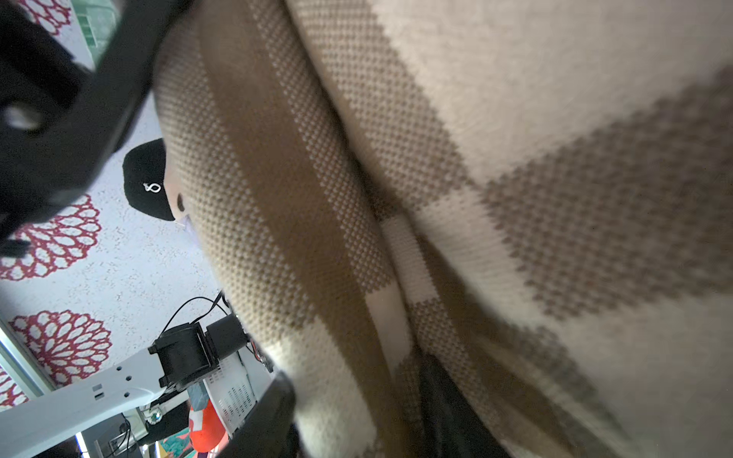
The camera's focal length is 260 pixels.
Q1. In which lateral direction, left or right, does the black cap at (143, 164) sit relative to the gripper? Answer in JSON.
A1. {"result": "left"}

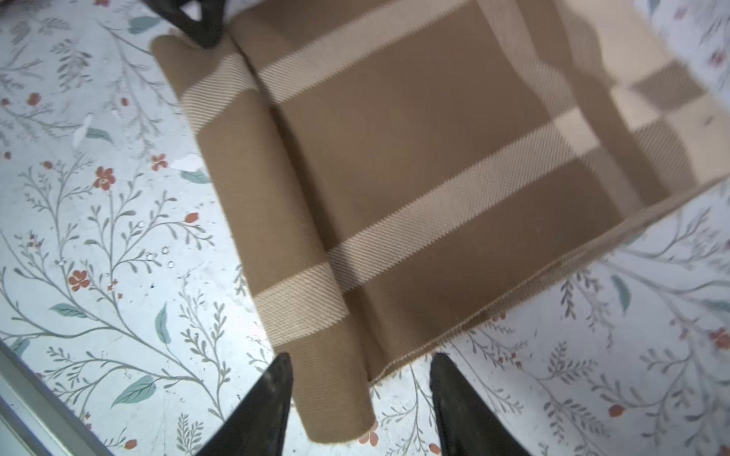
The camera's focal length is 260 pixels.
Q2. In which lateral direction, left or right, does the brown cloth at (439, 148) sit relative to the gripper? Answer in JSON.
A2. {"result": "right"}

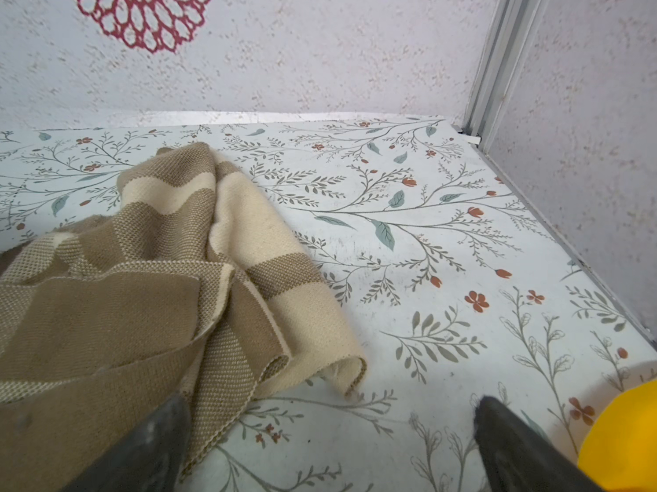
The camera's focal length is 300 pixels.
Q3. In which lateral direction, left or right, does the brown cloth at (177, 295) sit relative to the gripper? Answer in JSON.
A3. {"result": "left"}

